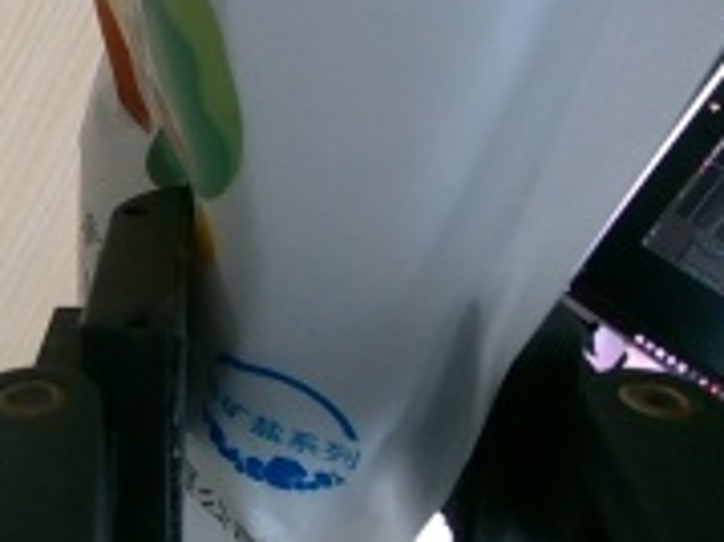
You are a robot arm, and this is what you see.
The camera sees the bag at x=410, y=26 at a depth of 67 mm.
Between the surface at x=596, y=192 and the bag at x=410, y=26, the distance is 21 mm.
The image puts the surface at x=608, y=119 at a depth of 71 mm.
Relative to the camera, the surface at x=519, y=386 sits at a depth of 86 mm.
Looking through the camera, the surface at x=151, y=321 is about 76 mm away.
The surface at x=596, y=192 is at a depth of 75 mm.
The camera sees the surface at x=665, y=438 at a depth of 72 mm.
